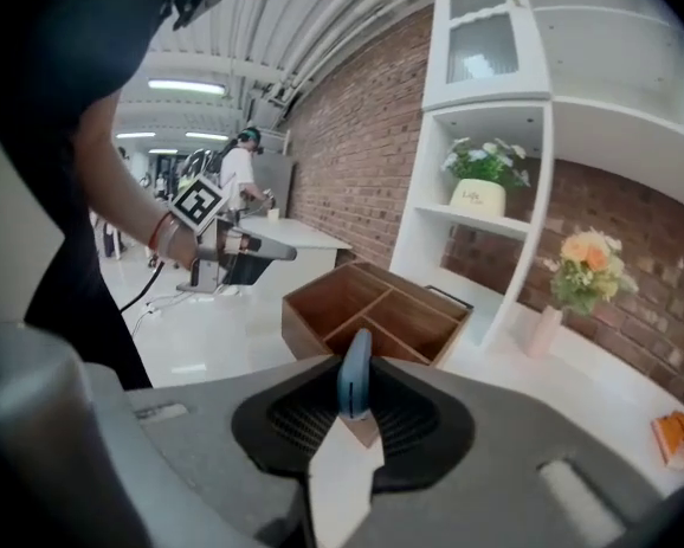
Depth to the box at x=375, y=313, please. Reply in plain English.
That's 21.7 centimeters.
